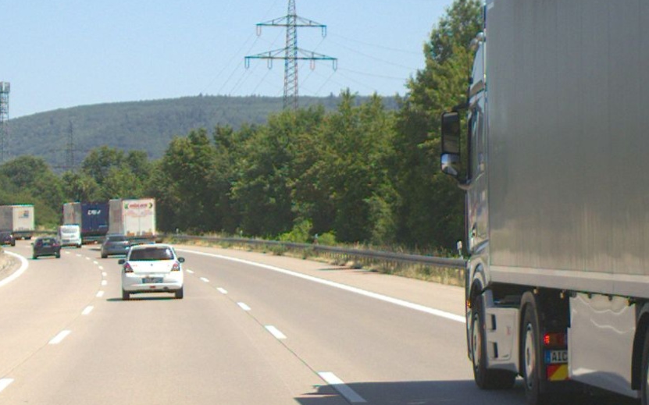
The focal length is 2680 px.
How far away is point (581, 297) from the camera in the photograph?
2260 cm

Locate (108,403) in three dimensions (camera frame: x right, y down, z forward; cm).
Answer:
(-205, 190, 2525)

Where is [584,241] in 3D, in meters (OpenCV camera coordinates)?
(2.10, 0.32, 21.71)

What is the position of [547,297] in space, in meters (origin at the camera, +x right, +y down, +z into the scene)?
(2.09, 0.89, 25.14)

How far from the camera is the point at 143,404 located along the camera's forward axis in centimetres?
2473

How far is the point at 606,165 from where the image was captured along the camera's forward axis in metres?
20.7

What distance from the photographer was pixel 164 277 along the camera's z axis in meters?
71.3

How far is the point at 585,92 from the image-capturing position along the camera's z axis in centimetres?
2175

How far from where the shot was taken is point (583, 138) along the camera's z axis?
21.9 m

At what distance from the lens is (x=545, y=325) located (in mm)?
24360

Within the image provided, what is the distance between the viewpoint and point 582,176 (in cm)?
2201

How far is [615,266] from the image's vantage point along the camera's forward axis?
798 inches
